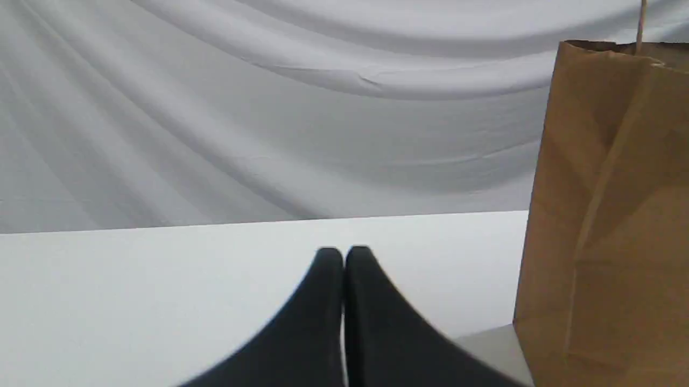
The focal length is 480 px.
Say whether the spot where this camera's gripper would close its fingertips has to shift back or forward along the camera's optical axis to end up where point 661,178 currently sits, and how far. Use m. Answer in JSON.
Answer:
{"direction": "forward", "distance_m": 0.149}

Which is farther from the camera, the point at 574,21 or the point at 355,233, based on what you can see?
the point at 574,21

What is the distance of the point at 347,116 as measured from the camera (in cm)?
113.8

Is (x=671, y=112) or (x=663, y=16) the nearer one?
(x=671, y=112)

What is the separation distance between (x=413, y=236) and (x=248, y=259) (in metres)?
0.220

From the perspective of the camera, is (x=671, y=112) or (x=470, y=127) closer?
(x=671, y=112)

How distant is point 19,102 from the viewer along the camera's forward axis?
1.111 meters

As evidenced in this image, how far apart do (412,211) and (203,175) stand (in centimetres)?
54.6

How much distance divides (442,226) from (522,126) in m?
0.616

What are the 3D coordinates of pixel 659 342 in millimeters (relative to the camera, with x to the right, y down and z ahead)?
(195, 108, 296)

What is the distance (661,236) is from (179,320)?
0.422 metres

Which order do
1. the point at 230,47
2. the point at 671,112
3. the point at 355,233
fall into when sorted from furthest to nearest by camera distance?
the point at 230,47, the point at 355,233, the point at 671,112

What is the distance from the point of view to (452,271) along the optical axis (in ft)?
1.867

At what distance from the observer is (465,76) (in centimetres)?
111.1

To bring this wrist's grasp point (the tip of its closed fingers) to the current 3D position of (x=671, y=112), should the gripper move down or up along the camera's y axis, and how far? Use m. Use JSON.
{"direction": "up", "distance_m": 0.058}

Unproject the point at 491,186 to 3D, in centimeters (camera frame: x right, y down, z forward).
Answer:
(40.2, 5.5, 128.3)

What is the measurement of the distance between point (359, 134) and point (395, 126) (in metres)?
0.089

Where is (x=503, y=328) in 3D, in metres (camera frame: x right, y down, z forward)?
(0.158, 0.157, 0.468)

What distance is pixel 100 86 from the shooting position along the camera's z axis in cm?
110.6

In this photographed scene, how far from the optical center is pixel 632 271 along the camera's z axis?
11.53 inches

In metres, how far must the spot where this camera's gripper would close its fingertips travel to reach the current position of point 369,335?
0.045

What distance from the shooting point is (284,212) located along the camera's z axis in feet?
4.035

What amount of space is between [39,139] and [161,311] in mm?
848

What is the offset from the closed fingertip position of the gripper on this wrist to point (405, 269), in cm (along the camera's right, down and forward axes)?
(7.7, 9.4, 45.3)

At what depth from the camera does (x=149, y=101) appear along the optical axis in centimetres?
112.0

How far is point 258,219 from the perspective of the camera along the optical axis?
4.066 feet

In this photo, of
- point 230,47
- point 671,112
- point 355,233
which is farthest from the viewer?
point 230,47
